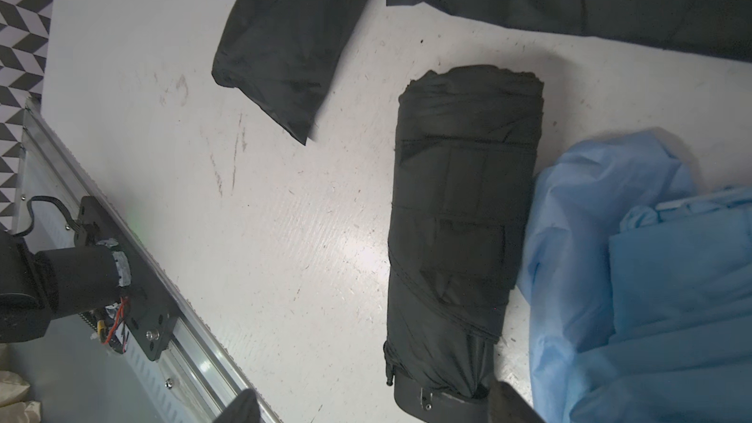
### Estimate the distance between the camera and the light blue umbrella located at (662, 293). Answer in a sentence.
The light blue umbrella located at (662, 293) sits 0.104 metres from the camera.

### How far laterally do the gripper fingers have to travel to be aligned with the light blue umbrella located at (662, 293)? Answer in a sentence.
Seen from the wrist camera, the light blue umbrella located at (662, 293) is offset from the fingertips by 0.102 metres right.

### Looking at the wrist camera feed, what's the up/down separation between the light blue umbrella located at (662, 293) and the gripper's pointing line? Answer in a sentence.
Aligning the fingers with the light blue umbrella located at (662, 293), as seen in the wrist camera, takes a vertical move of 0.021 metres up.

